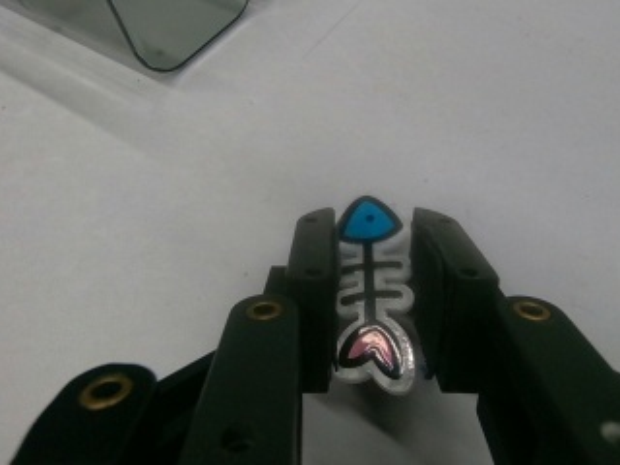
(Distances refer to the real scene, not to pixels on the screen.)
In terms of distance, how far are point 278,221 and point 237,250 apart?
0.046 feet

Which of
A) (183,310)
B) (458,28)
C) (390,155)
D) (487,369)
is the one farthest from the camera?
(458,28)

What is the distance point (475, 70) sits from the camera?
5.82 inches

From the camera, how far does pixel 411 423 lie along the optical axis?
92 mm

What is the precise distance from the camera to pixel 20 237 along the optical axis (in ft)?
0.413

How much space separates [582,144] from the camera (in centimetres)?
12.8

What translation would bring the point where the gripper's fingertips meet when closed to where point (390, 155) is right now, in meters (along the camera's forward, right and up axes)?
(0.020, 0.008, 0.031)

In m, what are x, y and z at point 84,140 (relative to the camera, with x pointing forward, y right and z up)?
(0.143, -0.074, 0.030)

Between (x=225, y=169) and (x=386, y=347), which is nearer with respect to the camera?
(x=386, y=347)

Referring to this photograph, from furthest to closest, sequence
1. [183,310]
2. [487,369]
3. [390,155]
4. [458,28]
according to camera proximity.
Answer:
[458,28] > [390,155] > [183,310] > [487,369]

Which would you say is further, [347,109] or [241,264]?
[347,109]

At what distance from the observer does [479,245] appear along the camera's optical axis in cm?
11.3

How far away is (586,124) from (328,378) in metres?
0.122

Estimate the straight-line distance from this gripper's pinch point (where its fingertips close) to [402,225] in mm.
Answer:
20

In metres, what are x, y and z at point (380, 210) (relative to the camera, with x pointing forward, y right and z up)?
(0.095, 0.016, 0.005)

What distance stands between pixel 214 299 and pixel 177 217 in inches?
1.14

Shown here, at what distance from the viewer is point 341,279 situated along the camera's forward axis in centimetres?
8.7

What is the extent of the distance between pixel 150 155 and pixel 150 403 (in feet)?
0.320

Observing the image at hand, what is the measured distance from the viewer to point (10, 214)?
13.0cm

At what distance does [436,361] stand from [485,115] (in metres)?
0.095

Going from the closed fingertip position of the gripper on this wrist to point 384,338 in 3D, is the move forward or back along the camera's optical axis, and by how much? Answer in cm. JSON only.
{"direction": "back", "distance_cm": 3.2}

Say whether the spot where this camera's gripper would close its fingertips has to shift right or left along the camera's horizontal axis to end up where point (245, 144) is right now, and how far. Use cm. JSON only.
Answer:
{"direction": "left", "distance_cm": 3.8}

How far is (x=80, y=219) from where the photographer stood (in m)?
0.127

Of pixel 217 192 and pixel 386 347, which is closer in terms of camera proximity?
pixel 386 347

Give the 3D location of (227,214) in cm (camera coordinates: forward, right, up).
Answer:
(12.5, -2.4, 0.5)

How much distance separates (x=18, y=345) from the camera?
0.359 feet

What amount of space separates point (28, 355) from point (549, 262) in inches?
5.34
